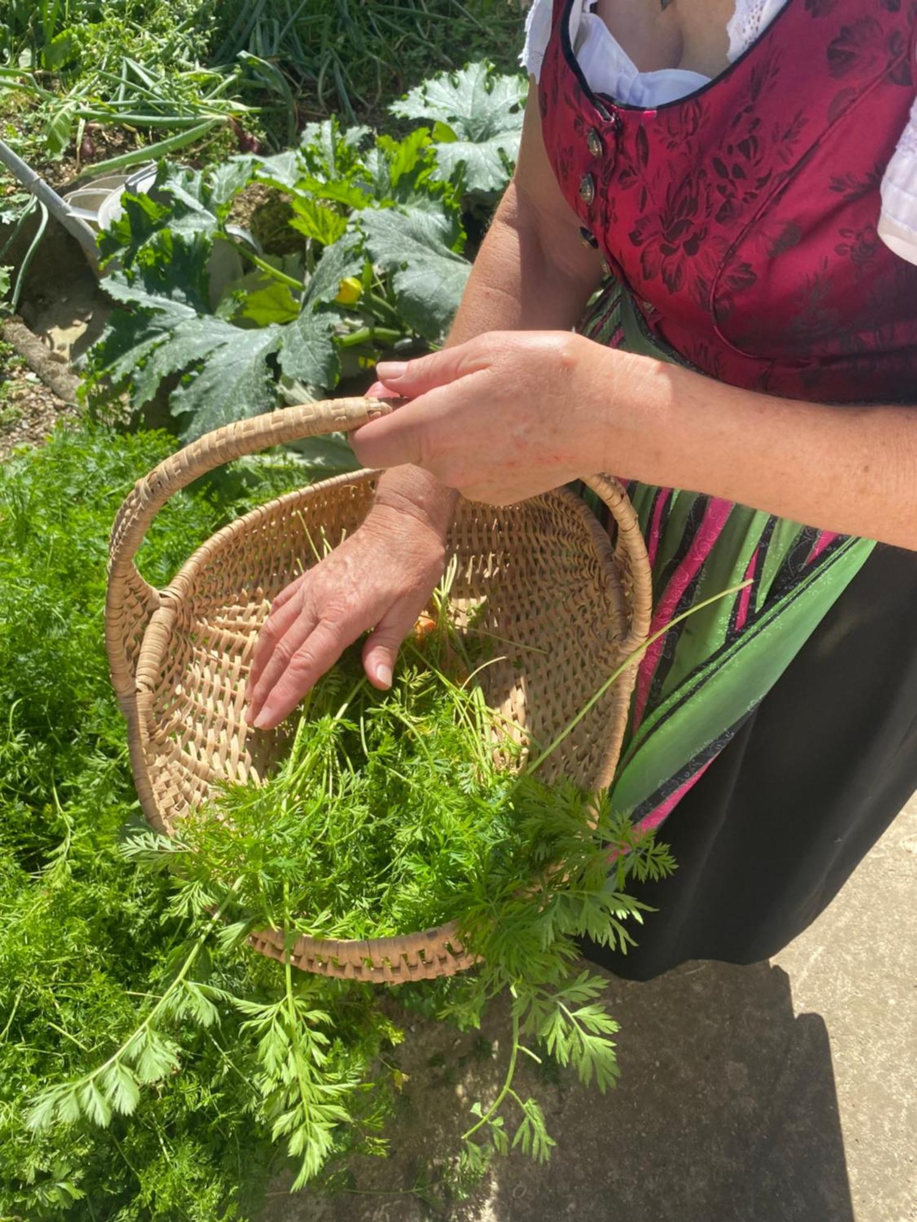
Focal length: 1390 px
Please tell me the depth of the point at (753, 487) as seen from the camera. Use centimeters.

The camera is 78.3 cm from the point at (753, 487).

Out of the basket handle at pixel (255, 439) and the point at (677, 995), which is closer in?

The nearer one is the basket handle at pixel (255, 439).

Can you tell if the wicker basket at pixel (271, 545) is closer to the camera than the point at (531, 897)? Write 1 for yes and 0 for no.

0

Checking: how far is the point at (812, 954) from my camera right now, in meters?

Estimated at 1.298 m.

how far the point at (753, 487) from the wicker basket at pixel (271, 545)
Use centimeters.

45.7 cm or so.

